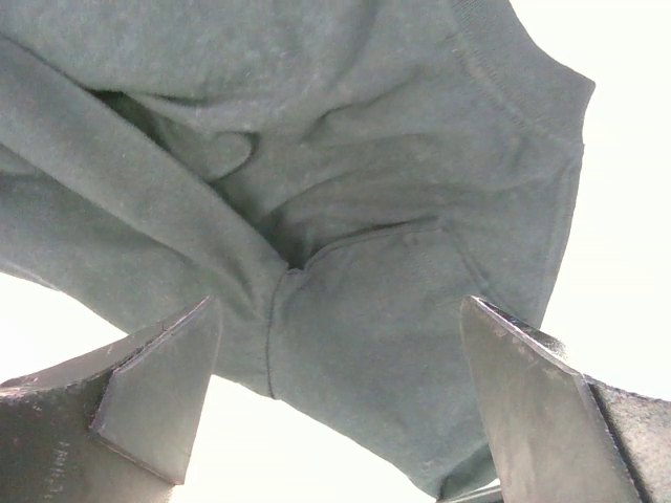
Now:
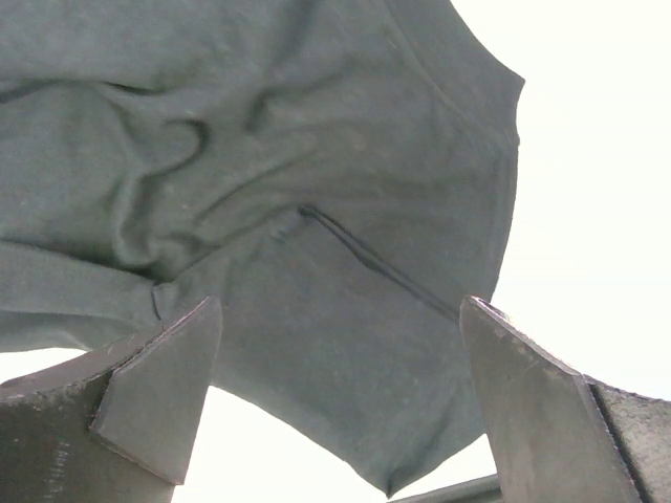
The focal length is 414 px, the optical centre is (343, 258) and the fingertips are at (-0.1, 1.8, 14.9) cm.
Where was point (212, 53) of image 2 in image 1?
[262, 58]
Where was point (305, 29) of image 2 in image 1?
[369, 38]
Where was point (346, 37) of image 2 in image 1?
[411, 45]
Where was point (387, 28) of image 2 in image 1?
[451, 36]
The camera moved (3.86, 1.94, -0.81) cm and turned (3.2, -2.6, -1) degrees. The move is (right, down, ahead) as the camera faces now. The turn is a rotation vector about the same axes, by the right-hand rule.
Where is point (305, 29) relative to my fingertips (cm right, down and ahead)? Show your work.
Same point in image 1: (369, 38)
Lens distortion: small
Corrected for the turn = (369, 38) rotated by (-3.2, 2.6, 1) degrees = (391, 67)
Parallax in x = 391 - 305 = 86 px
Pixels from centre = 391 - 343 = 48 px
Depth = (focal length * move right - pixels from centre * move ahead) / parallax = (414 * 3.86 - 48 * (-0.81)) / 86 = (1598.04 - (-38.88)) / 86 = 1636.92 / 86 = 19.0 cm
Right of the camera = (x - centre x) * depth / focal length = (305 - 343) * 19.0 / 414 = -1.7 cm
Down from the camera = (y - centre y) * depth / focal length = (29 - 258) * 19.0 / 414 = -10.5 cm
From the fingertips = (right, down, depth) - fingertips = (-1.7, -10.5, 19.0) - (-0.1, 1.8, 14.9) = (-1.6, -12.3, 4.1) cm
Would closing now pinch that exact spot? no
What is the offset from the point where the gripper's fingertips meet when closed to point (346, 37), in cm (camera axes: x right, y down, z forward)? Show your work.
Same point in image 1: (411, 45)
Lens distortion: small
Corrected for the turn = (411, 45) rotated by (-3.2, 2.6, 1) degrees = (432, 73)
Parallax in x = 432 - 346 = 86 px
Pixels from centre = 432 - 343 = 89 px
Depth = (focal length * move right - pixels from centre * move ahead) / parallax = (414 * 3.86 - 89 * (-0.81)) / 86 = (1598.04 - (-72.09)) / 86 = 1670.13 / 86 = 19.4 cm
Right of the camera = (x - centre x) * depth / focal length = (346 - 343) * 19.4 / 414 = 0.1 cm
Down from the camera = (y - centre y) * depth / focal length = (37 - 258) * 19.4 / 414 = -10.4 cm
From the fingertips = (right, down, depth) - fingertips = (0.1, -10.4, 19.4) - (-0.1, 1.8, 14.9) = (0.2, -12.2, 4.5) cm
Would closing now pinch that exact spot? no
